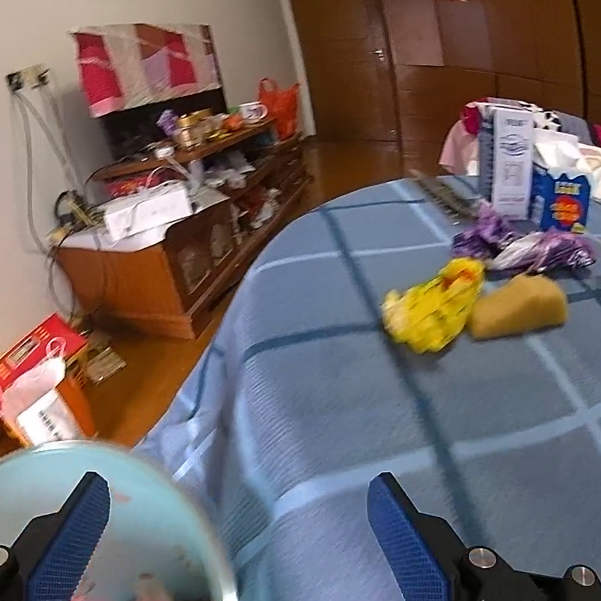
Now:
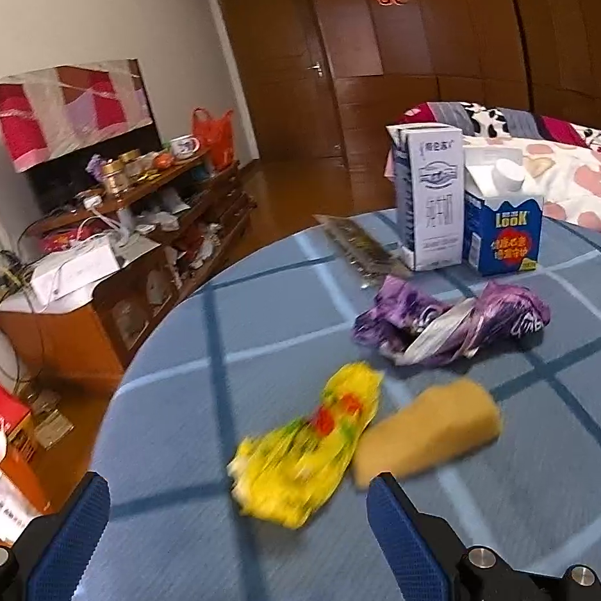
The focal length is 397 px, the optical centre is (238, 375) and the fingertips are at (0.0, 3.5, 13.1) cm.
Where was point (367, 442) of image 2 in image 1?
[479, 305]
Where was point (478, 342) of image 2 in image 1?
[545, 263]
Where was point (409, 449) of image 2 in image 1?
[508, 310]
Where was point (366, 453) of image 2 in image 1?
[478, 312]
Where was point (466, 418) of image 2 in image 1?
[546, 294]
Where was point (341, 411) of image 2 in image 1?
[461, 279]
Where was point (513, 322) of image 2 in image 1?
[570, 254]
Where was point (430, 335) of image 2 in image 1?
[512, 251]
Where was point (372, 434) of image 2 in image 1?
[482, 301]
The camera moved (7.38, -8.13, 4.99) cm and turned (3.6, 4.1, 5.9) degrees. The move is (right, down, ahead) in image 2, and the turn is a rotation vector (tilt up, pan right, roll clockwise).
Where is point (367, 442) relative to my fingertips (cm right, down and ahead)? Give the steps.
Same point in image 1: (479, 305)
Lens distortion: too large to triangulate
Depth ≈ 18.8 cm
Right of the camera ≈ 6.4 cm
Down from the camera ≈ 3.3 cm
From the fingertips = (right, down, depth) - fingertips = (6.4, 3.3, 18.8) - (0.0, 3.5, 13.1) = (6.4, -0.2, 5.7) cm
Would closing now pinch that exact spot? no
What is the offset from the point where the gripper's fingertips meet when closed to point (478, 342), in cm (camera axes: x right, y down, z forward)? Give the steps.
Same point in image 1: (545, 263)
Lens distortion: too large to triangulate
Depth ≈ 21.9 cm
Right of the camera ≈ 15.3 cm
Down from the camera ≈ -2.1 cm
From the fingertips = (right, down, depth) - fingertips = (15.3, -2.1, 21.9) - (0.0, 3.5, 13.1) = (15.3, -5.6, 8.8) cm
Would closing now pinch that exact spot? no
